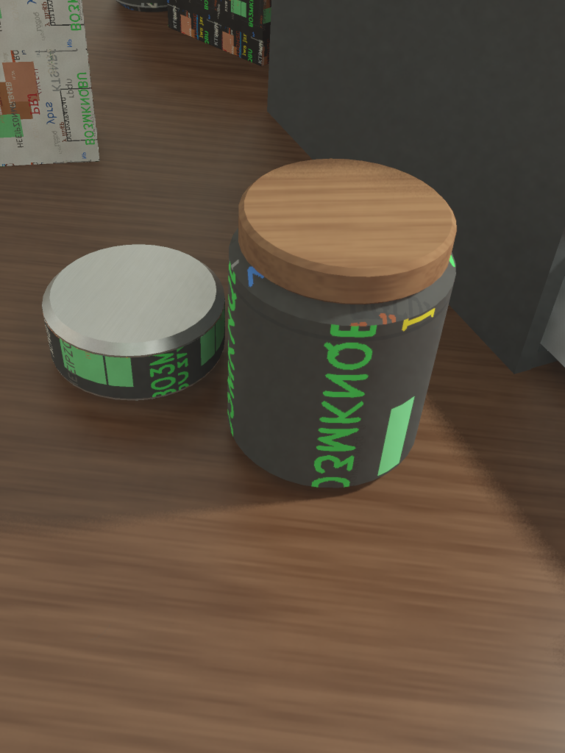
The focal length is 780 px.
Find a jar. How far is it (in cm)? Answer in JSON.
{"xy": [335, 318], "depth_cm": 26.5}
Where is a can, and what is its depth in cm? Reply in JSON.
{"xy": [134, 321], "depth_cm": 35.0}
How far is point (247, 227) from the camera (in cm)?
27.2
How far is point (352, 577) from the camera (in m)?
0.299
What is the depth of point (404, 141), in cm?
43.2
